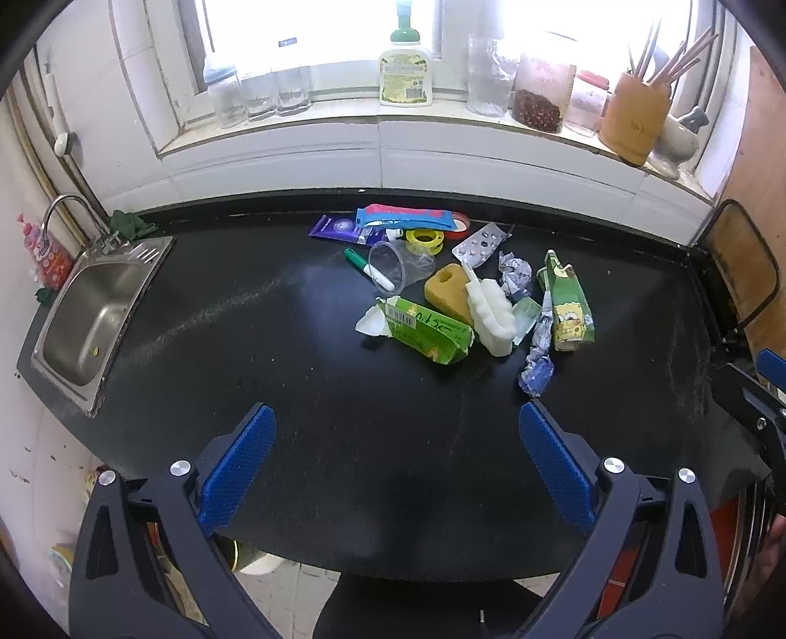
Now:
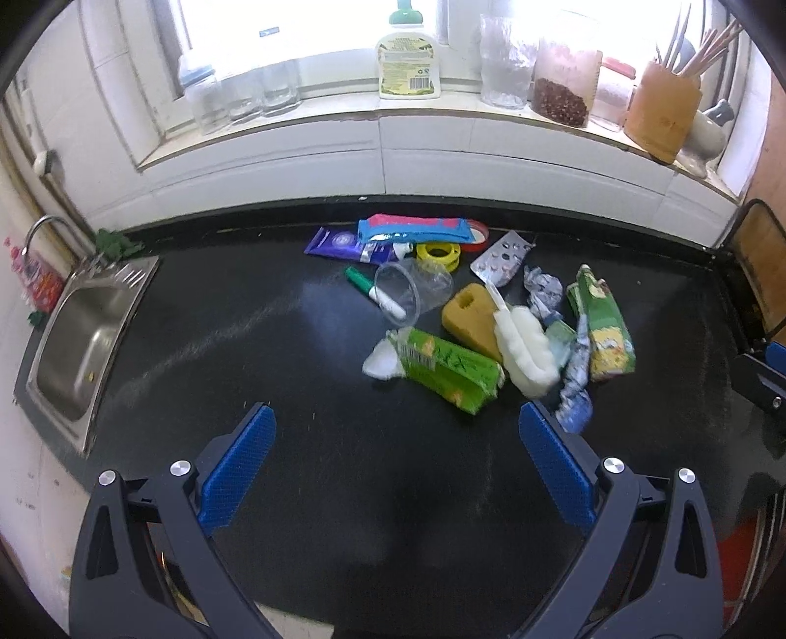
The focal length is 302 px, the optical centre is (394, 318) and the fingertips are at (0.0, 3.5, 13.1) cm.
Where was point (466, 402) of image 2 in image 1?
[441, 357]
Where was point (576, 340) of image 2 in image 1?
[541, 313]
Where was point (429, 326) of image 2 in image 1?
[413, 295]
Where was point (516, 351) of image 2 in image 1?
[482, 312]
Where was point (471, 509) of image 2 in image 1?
[446, 452]
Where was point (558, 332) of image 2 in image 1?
[526, 307]
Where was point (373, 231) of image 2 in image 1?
[369, 217]
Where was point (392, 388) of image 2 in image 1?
[379, 346]
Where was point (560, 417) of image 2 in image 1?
[524, 376]
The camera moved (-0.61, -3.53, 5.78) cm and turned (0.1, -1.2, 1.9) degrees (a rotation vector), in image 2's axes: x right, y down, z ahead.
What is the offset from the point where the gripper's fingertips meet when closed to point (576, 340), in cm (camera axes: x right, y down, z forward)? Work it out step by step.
Match in image 1: (541, 313)
Lens distortion: too large to triangulate
Estimated depth ~ 27.5 cm
Right of the camera ~ 19.2 cm
Down from the camera ~ 2.3 cm
From the fingertips = (right, down, depth) - fingertips = (19.2, 2.3, 27.5) - (0.0, 3.5, 13.1) = (19.2, -1.2, 14.4) cm
Between the fingers? no
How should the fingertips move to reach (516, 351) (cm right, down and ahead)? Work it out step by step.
Match in image 1: (482, 312)
Lens distortion: small
Corrected for the turn = (482, 312) rotated by (-0.1, 1.2, -1.9) degrees = (489, 309)
Parallax in y = 309 - 351 = -42 px
Pixels from centre = 309 - 318 = -9 px
Depth = (focal length * move down - pixels from centre * move ahead) / parallax = (302 * (-3.53) - (-9) * 5.78) / (-42) = (-1066.06 - (-52.02)) / (-42) = -1014.04 / (-42) = 24.1 cm
Right of the camera ~ 10.3 cm
Down from the camera ~ 2.8 cm
From the fingertips = (right, down, depth) - fingertips = (10.3, 2.8, 24.1) - (0.0, 3.5, 13.1) = (10.3, -0.7, 11.0) cm
Between the fingers? no
